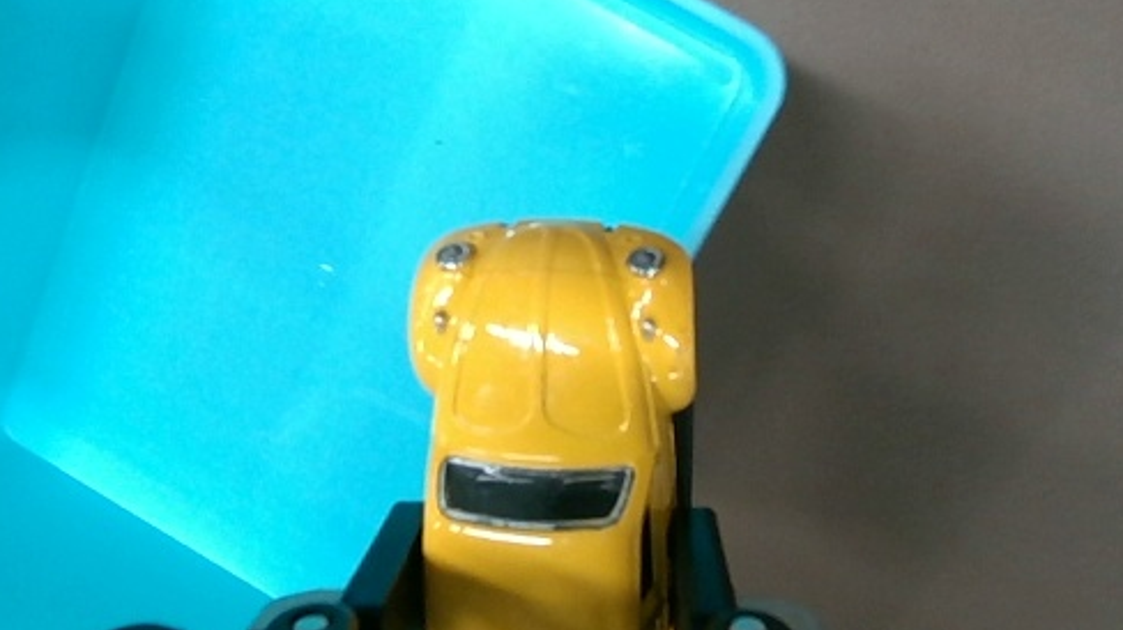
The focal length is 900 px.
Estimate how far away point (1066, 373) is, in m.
0.320
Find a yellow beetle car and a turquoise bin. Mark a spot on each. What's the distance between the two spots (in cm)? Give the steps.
Yellow beetle car: at (551, 327), depth ≈ 13.9 cm
Turquoise bin: at (210, 47), depth ≈ 34.6 cm
Gap across the image ≈ 17.2 cm
Depth gap = 34.6 - 13.9 = 20.7 cm
Straight-line distance = √(gap across the image² + depth gap²) = √(17.2² + 20.7²) = 26.9 cm
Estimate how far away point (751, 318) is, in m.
0.336
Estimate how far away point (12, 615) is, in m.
0.333
